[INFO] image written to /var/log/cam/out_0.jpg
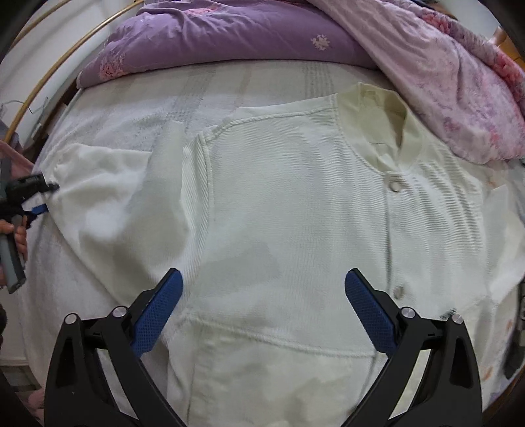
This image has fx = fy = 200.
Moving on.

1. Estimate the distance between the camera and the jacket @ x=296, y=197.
25.3 cm.
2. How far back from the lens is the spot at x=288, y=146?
27.7 cm.
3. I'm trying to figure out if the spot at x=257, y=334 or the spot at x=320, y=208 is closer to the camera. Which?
The spot at x=257, y=334.
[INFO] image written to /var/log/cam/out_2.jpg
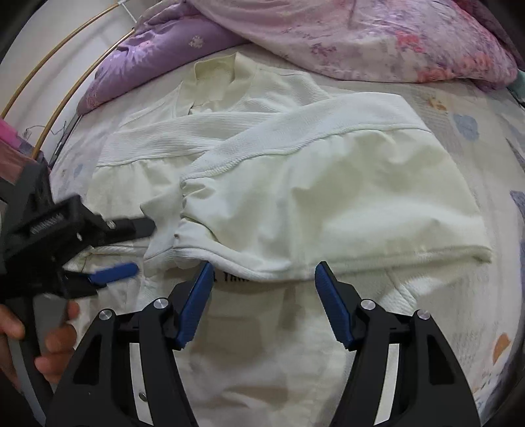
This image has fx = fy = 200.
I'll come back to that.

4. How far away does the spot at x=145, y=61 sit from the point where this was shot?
40.1 cm.
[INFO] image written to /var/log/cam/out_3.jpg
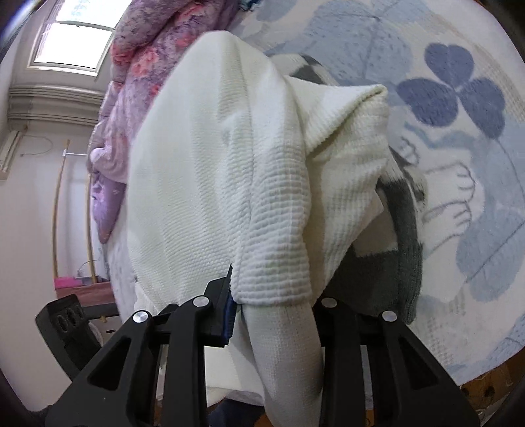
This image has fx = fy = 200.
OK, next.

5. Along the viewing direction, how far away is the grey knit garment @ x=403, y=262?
14.0 cm.
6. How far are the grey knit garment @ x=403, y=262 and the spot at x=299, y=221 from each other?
13.2 cm.
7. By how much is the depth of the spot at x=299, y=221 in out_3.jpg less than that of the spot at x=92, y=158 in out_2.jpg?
33.1 cm.
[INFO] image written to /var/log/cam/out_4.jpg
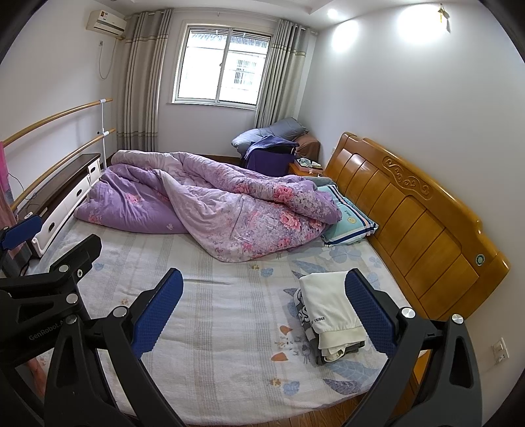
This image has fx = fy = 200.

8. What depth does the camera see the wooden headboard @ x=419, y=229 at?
93.0 cm.
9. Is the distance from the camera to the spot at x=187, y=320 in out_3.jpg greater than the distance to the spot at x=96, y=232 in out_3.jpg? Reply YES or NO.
NO.
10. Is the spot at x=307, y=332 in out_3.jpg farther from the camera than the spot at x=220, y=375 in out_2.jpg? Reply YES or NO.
NO.
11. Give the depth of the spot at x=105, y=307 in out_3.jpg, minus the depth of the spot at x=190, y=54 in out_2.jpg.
99.7 cm.
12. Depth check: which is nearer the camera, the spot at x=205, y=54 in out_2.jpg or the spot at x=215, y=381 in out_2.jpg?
The spot at x=215, y=381 in out_2.jpg.
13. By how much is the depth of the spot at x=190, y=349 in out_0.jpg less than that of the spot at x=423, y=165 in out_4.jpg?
80.1 cm.
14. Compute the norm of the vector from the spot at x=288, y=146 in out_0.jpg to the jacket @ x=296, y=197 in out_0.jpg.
8.0 cm.
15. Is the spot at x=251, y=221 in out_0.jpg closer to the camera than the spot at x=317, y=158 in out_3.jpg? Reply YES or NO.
NO.
